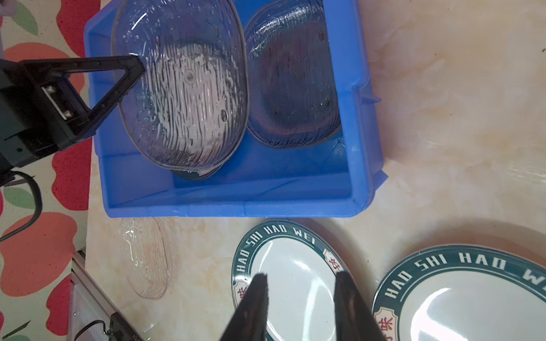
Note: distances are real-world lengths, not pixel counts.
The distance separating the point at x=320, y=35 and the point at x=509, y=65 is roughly sixteen centimetres.
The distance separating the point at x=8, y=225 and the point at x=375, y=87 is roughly seventy-seven centimetres.
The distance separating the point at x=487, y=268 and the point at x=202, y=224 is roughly thirty-five centimetres.
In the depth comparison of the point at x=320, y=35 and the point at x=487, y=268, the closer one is the point at x=487, y=268.
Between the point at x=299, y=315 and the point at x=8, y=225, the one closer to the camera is the point at x=299, y=315.
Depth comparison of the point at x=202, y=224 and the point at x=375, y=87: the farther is the point at x=202, y=224.
